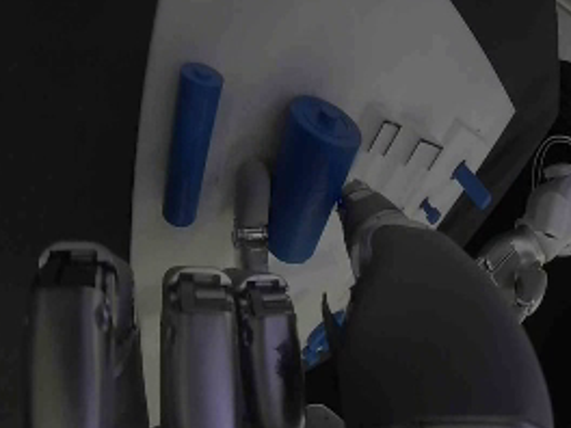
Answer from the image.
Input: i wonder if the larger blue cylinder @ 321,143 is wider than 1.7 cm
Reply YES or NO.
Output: YES.
